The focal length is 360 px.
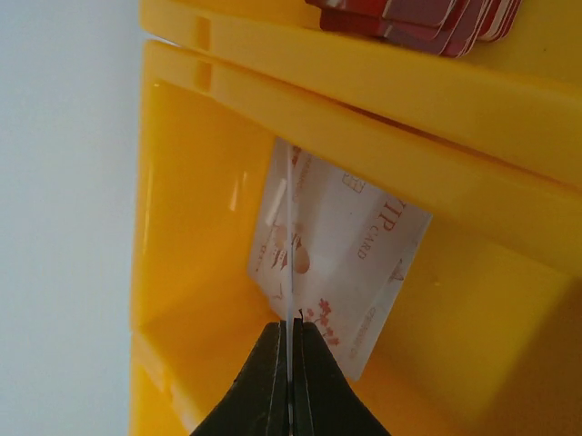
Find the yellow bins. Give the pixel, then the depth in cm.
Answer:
(209, 227), 14.8 cm

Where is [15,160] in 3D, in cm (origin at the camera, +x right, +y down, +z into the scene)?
(-17.4, -3.5, 22.5)

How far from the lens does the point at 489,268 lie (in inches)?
4.70

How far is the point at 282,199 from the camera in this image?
14.9 centimetres

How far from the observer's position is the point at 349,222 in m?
0.13

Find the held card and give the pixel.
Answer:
(289, 227)

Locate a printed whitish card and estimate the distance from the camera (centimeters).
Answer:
(350, 263), 13.1 centimeters

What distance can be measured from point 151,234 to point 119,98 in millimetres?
165

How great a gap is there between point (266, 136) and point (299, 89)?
0.07 metres

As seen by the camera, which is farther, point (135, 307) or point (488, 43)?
point (135, 307)

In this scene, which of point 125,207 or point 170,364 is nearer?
point 170,364

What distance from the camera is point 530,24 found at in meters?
0.10

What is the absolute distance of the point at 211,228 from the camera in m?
0.15

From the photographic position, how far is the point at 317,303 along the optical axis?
144 millimetres

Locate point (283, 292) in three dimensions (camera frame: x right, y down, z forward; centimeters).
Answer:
(-0.2, 3.4, 15.6)

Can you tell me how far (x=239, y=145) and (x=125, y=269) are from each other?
230mm

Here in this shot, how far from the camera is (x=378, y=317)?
0.416 feet

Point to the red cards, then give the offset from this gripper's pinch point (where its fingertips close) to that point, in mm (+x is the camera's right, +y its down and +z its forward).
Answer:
(427, 16), offset (37, -88, 1)

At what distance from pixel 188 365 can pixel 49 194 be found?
0.606 ft

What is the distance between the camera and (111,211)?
28.5cm
